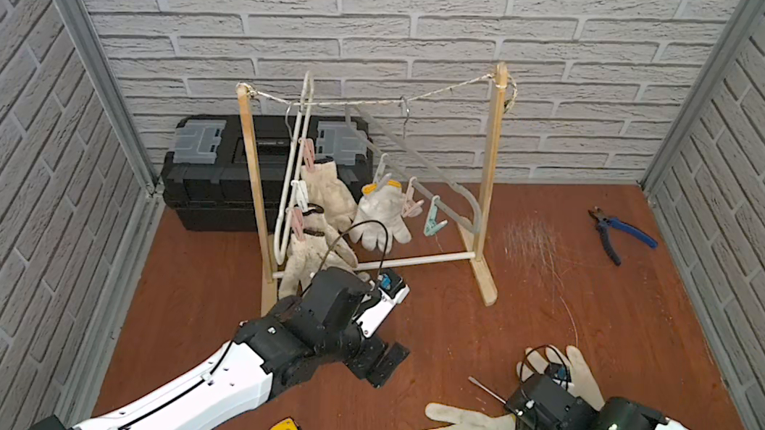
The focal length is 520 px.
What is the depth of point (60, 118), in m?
0.919
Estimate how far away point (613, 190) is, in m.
1.216
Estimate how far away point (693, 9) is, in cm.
94.8
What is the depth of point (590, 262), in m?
1.097
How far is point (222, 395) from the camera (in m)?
0.508
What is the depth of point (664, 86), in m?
1.072
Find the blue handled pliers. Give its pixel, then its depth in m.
(605, 223), 1.147 m
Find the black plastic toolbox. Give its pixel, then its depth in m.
(204, 182), 1.005 m
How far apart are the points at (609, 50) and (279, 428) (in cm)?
92.0
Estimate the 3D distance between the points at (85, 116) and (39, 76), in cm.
14.7
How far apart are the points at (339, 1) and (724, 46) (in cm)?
71.8
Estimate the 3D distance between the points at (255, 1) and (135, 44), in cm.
25.8
